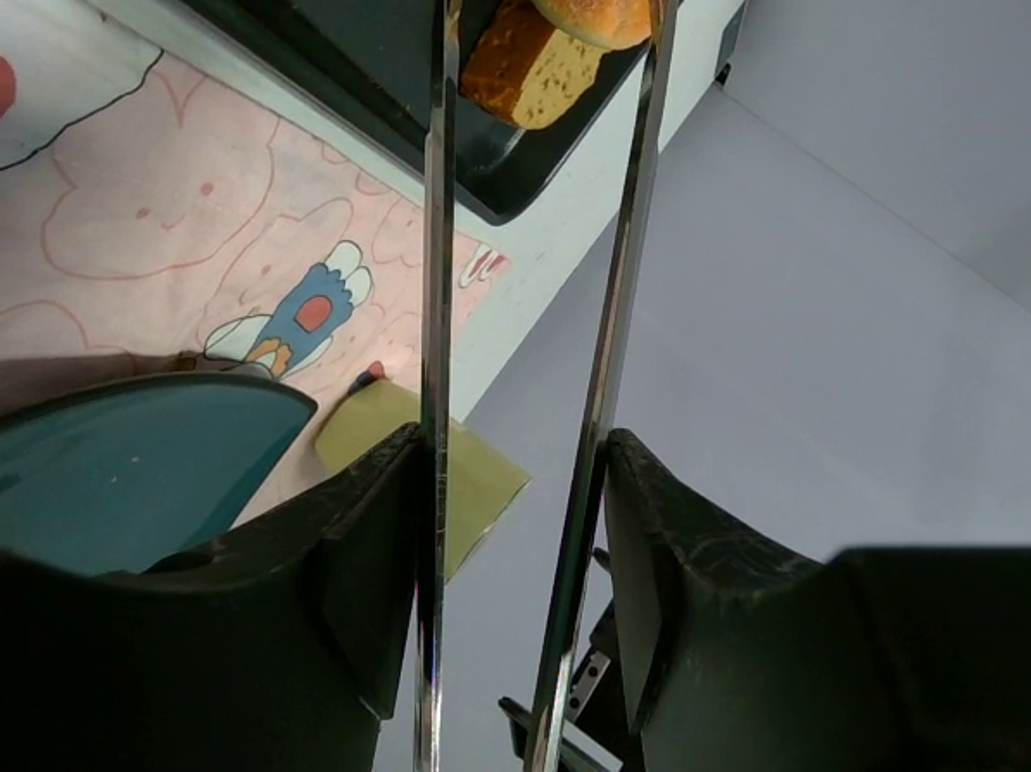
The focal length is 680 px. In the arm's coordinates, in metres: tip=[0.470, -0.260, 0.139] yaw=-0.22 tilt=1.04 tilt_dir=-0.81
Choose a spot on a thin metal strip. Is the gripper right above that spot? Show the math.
Thin metal strip: pixel (584, 496)
Where the gripper would land: (136, 167)
Error right in the image ≈ -0.002 m
Error up in the image ≈ 0.016 m (measured parallel to the ground, though from here the point appears below the landing spot)
Image right, in the arm's axes = (cos(yaw), sin(yaw)) = (cos(-0.22), sin(-0.22)) = (0.976, -0.218)
Image up, in the arm's axes = (-sin(yaw), cos(yaw)) = (0.218, 0.976)
Move = error right × image right + error up × image up = -0.002 × (0.976, -0.218) + 0.016 × (0.218, 0.976) = (0.002, 0.016) m
Target = tip + move = (0.470, -0.260) + (0.002, 0.016) = (0.472, -0.244) m
Length of the move = √(0.002² + 0.016²) = 0.016 m
Lined up (within 0.02 m)? 0.016 < 0.02, so yes
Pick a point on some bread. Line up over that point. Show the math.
Bread: pixel (527, 71)
Where the gripper would land: (136, 167)
Error right in the image ≈ 0.118 m
Error up in the image ≈ -0.083 m (measured parallel to the ground, though from here the point appears above the landing spot)
Image right, in the arm's axes = (cos(yaw), sin(yaw)) = (cos(-0.22), sin(-0.22)) = (0.976, -0.218)
Image up, in the arm's axes = (-sin(yaw), cos(yaw)) = (0.218, 0.976)
Move = error right × image right + error up × image up = 0.118 × (0.976, -0.218) + (-0.083) × (0.218, 0.976) = (0.097, -0.107) m
Target = tip + move = (0.470, -0.260) + (0.097, -0.107) = (0.567, -0.367) m
Length of the move = √(0.097² + (-0.107)²) = 0.144 m
Lined up to begin with (within 0.02 m)? 0.144 ≥ 0.02, so no
